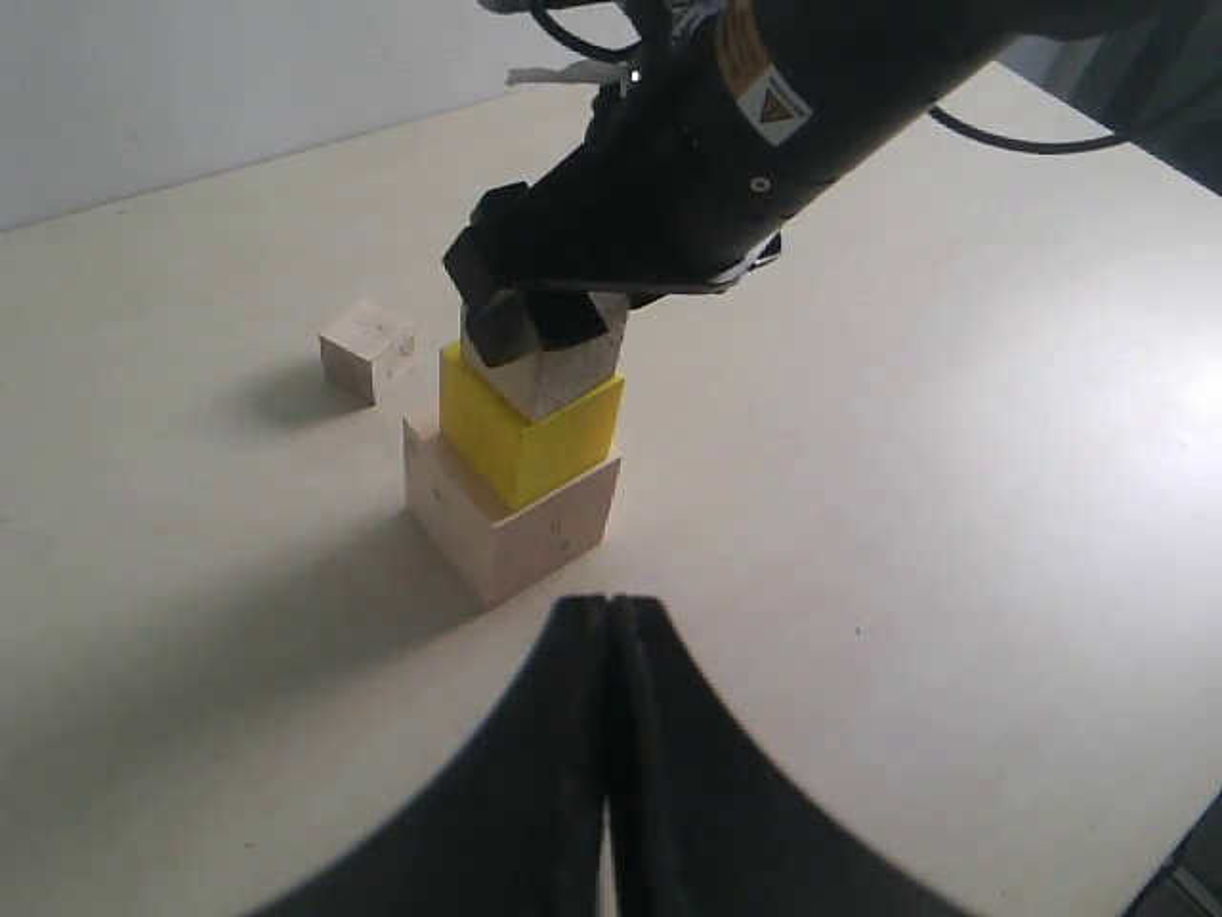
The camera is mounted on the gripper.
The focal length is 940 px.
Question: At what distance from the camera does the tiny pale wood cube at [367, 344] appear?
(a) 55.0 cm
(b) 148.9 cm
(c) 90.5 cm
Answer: (a) 55.0 cm

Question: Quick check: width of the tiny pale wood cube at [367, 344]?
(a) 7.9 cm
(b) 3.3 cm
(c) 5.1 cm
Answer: (c) 5.1 cm

